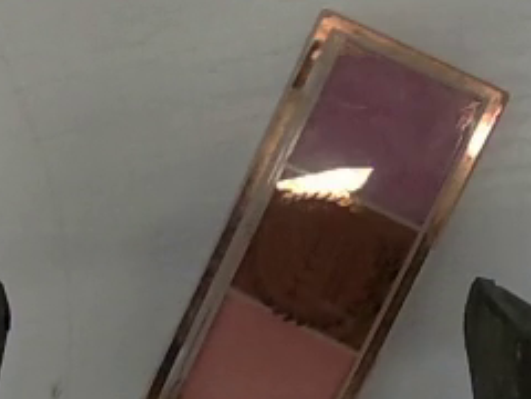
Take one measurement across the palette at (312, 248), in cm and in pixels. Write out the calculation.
Actual span ≈ 4.5 cm
Opposite edges: (234, 209), (404, 294)
Span in the image = √((404 − 234)² + (294 − 209)²) = 190 px
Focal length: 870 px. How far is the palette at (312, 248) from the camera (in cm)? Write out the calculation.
Depth = focal length × actual span ÷ span in the image = 870 × 4.5 ÷ 190 = 20.6 cm
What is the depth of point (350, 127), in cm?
20.3
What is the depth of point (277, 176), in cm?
20.8
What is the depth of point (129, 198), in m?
0.217
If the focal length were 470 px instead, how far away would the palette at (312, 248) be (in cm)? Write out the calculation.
Depth = focal length × actual span ÷ span in the image = 470 × 4.5 ÷ 190 = 11.1 cm
